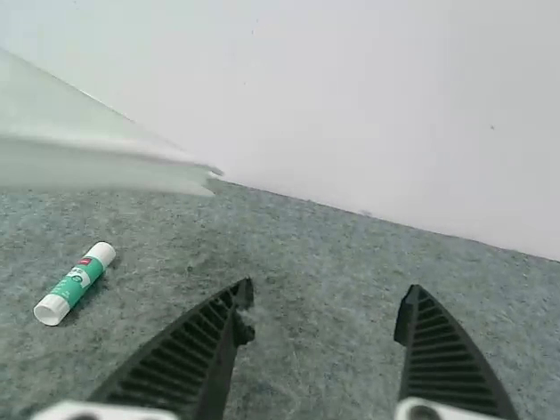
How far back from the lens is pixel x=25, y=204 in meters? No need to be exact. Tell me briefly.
About 0.40m.
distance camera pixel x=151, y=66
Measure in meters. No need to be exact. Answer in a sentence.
The camera is 0.47m from pixel x=151, y=66.
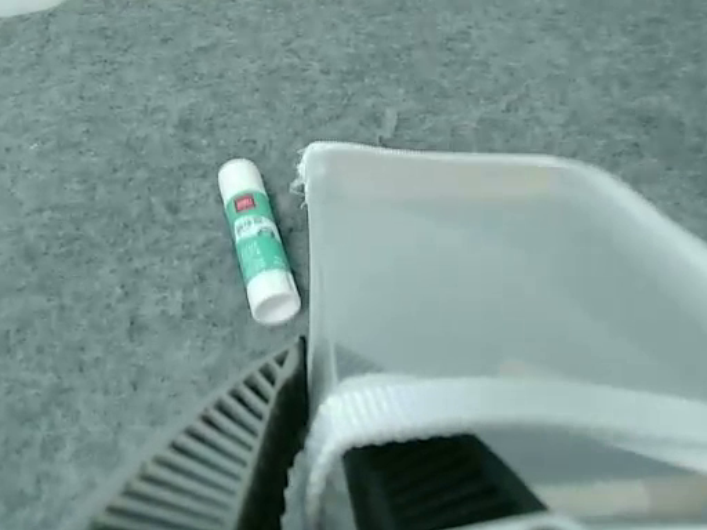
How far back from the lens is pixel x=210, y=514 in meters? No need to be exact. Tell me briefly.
About 0.08m.
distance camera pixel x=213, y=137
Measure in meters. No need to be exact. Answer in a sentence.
The camera is 0.35m from pixel x=213, y=137.
